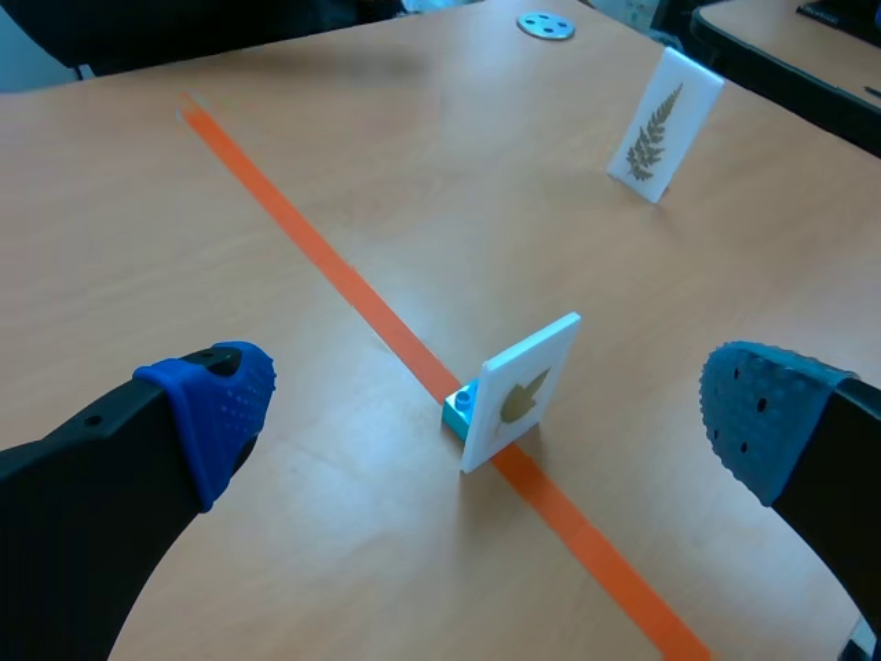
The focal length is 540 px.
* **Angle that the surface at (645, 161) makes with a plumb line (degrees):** 4
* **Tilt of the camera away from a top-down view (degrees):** 39
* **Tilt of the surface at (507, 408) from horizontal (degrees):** 85
